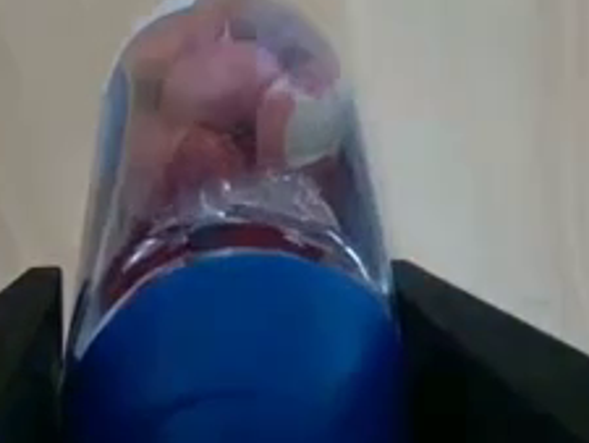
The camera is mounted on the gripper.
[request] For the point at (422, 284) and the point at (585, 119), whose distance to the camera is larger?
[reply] The point at (585, 119)
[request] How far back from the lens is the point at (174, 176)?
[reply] 96 mm
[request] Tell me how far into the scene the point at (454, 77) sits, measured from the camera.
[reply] 257 mm
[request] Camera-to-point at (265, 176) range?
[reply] 97 mm
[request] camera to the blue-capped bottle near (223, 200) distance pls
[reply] 93 mm
